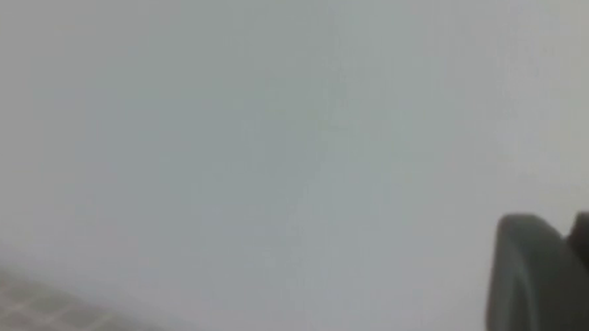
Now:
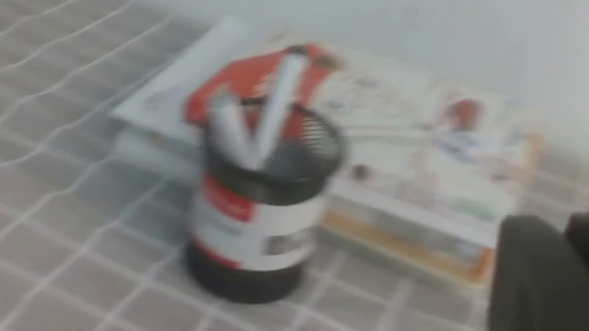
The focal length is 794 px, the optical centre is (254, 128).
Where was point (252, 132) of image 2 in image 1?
out of view
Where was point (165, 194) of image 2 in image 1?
out of view
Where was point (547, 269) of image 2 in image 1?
on the gripper
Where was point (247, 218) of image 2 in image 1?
out of view
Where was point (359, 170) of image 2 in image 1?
out of view
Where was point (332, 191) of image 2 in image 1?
out of view
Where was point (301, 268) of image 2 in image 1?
out of view
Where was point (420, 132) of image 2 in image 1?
out of view
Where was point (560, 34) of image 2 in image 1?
out of view
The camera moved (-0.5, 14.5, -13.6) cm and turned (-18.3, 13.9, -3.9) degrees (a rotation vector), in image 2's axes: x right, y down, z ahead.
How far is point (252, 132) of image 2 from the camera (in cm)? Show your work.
Same point in image 1: out of view, so can't triangulate
Depth: about 50.7 cm
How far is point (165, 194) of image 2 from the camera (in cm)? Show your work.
Same point in image 1: out of view, so can't triangulate
Depth: about 59.4 cm
